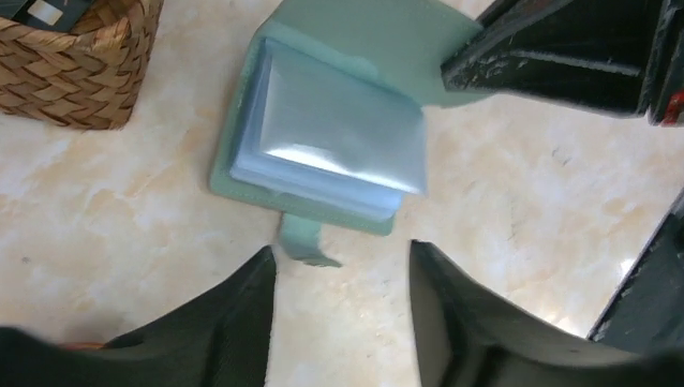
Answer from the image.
### What's the range from the camera to the spot at (530, 20)?
16.5 cm.

### in the picture how much farther away the spot at (515, 99) is than the spot at (411, 90)
9.9 cm.

### I want to know how far the spot at (318, 62) is from the spot at (169, 21).
8.2 cm.

### Distance of the spot at (169, 21) from the lens?
23.4 cm.

### Distance from camera to the spot at (84, 166): does it exceed 40 cm? Write 1 for yes and 0 for no.
0

### Please report the distance between the lens and the spot at (318, 62).
21.8 cm.

